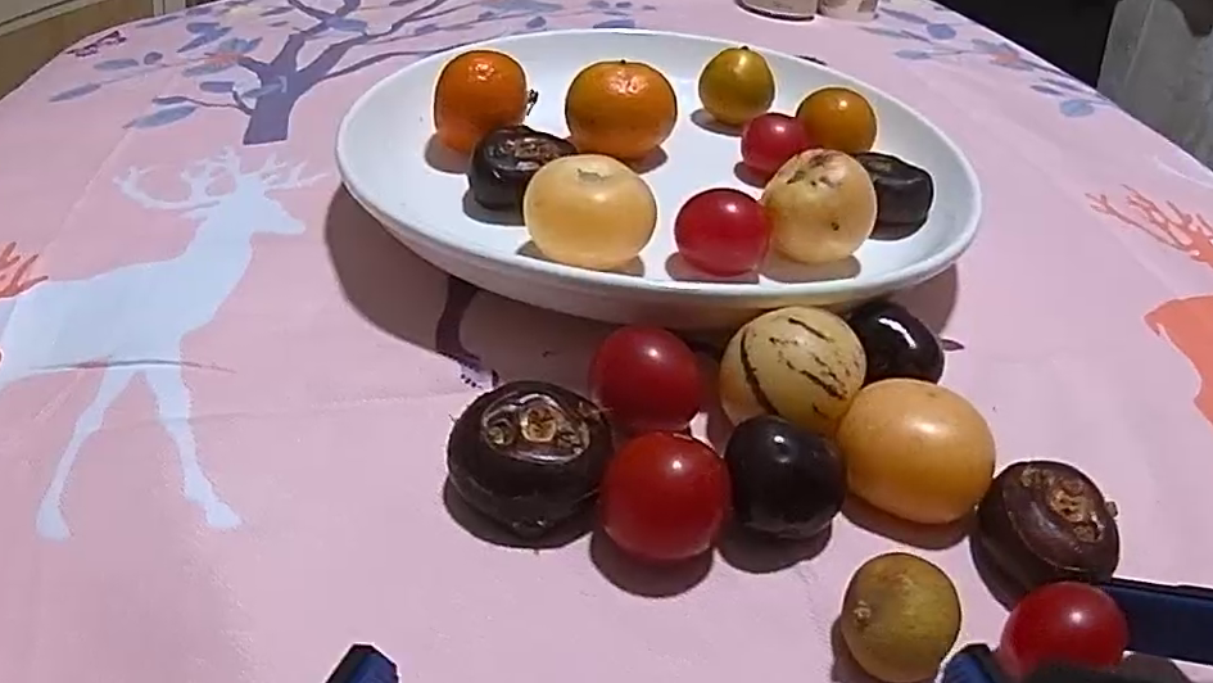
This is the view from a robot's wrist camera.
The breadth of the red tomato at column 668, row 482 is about 2.9 cm.
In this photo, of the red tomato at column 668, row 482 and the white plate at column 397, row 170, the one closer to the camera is the red tomato.
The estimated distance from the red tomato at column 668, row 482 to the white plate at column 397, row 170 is 19.9 cm.
